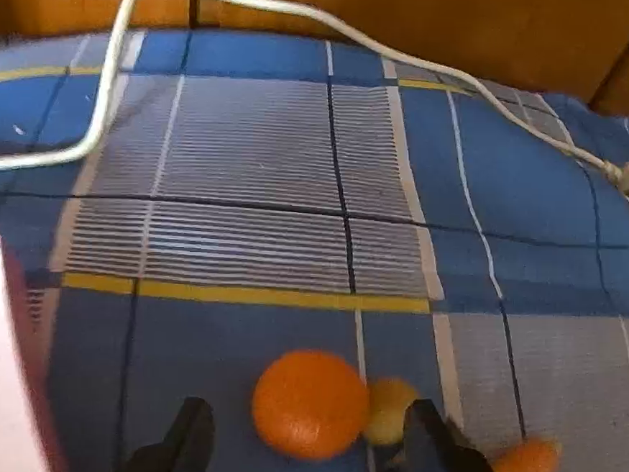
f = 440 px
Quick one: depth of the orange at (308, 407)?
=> About 13.3 cm.
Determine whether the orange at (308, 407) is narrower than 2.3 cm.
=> No.
